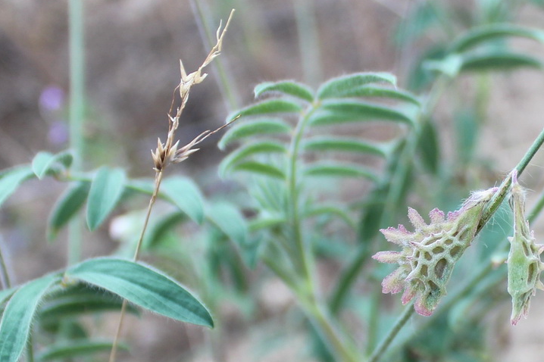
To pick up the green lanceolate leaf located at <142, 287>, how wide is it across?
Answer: about 0.4 centimetres
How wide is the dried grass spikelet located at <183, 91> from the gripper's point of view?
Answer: about 0.5 centimetres
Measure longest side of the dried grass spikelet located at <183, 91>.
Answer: about 1.9 centimetres
